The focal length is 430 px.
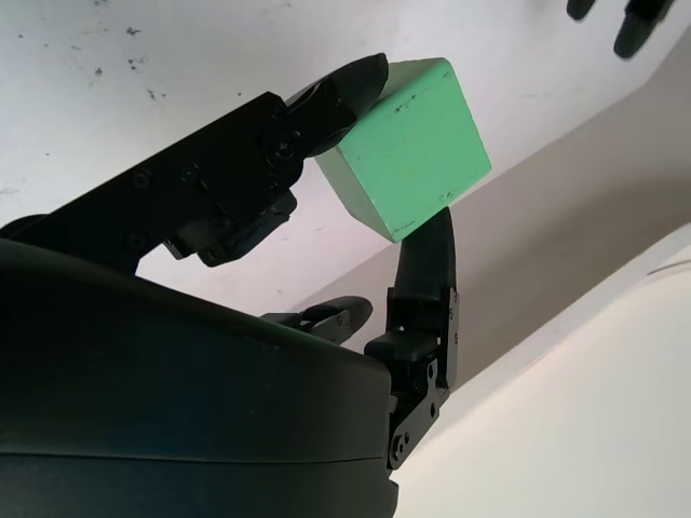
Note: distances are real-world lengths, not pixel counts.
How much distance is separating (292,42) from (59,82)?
14.7 centimetres

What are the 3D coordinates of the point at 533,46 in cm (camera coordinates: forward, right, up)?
(48.8, 20.8, 24.7)

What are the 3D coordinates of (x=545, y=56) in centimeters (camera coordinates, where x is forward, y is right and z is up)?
(52.4, 23.8, 25.4)

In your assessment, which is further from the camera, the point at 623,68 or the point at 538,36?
the point at 623,68

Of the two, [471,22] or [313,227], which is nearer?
[471,22]

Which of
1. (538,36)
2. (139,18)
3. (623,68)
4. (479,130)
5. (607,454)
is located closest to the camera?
(139,18)

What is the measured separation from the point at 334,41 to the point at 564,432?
0.800 meters

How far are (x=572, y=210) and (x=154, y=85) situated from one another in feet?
3.266

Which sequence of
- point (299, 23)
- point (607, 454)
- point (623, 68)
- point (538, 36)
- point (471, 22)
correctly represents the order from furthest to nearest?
point (607, 454)
point (623, 68)
point (538, 36)
point (471, 22)
point (299, 23)

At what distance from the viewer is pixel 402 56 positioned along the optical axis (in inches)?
14.78

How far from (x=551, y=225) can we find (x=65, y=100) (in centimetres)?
99.8

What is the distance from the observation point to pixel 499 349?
95.6 centimetres

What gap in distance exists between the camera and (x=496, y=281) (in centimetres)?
99.8

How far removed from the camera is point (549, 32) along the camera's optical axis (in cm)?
48.2

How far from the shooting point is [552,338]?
73.0 centimetres

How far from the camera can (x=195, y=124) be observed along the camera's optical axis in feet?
1.017

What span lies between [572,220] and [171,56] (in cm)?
99.4

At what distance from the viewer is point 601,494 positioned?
0.768m

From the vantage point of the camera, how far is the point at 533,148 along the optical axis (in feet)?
2.568

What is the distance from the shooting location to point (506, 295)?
99.1cm

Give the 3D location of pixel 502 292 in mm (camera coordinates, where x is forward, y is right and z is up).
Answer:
(993, 347, -77)

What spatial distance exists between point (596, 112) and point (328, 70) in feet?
2.268

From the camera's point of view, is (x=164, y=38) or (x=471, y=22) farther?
(x=471, y=22)
